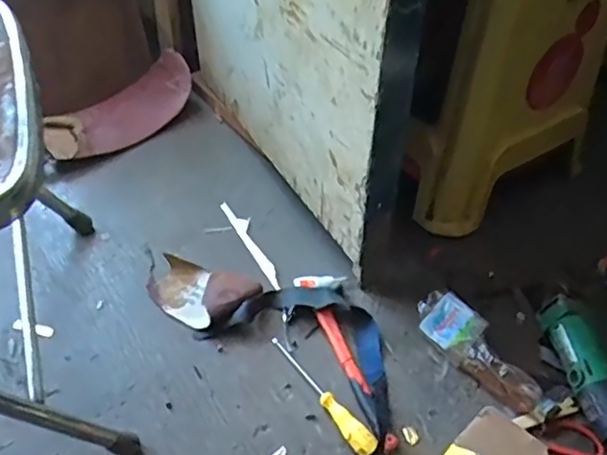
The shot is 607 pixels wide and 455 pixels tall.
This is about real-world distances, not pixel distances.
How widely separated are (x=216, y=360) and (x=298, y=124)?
14.04 inches

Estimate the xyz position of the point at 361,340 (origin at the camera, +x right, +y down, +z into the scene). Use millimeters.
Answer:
(83, 160, 879)

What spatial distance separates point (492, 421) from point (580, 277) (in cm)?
28.2

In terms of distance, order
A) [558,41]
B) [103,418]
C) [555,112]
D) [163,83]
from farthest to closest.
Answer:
1. [163,83]
2. [555,112]
3. [558,41]
4. [103,418]

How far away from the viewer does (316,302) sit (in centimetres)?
90.1

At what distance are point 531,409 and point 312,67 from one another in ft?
1.74

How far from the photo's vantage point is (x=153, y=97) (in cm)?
118.1

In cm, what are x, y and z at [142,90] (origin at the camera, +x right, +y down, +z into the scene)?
(-30.8, -26.2, 118.3)

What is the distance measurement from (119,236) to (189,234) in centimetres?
11.3

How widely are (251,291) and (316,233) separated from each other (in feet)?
0.61

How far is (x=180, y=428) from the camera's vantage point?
31.10 inches

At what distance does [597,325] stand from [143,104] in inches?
34.08

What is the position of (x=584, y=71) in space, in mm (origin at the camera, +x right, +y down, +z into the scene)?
(427, -237, 940)

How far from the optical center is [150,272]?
3.147 feet

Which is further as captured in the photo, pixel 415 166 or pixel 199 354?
pixel 415 166

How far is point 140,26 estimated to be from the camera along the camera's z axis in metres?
1.32

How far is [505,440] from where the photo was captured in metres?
0.76

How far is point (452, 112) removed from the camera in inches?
35.34

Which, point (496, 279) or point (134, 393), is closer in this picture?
point (134, 393)

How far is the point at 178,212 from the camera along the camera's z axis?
3.460 ft

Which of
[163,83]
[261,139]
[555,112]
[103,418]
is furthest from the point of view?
[163,83]

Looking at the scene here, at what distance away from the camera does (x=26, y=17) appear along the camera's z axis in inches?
45.87
